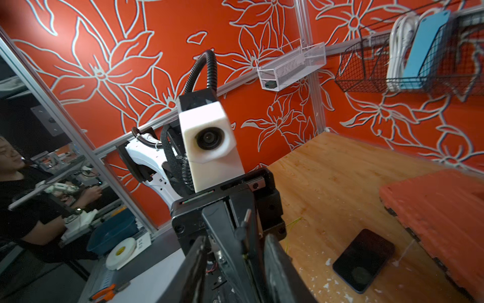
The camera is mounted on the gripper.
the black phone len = 14.7 centimeters.
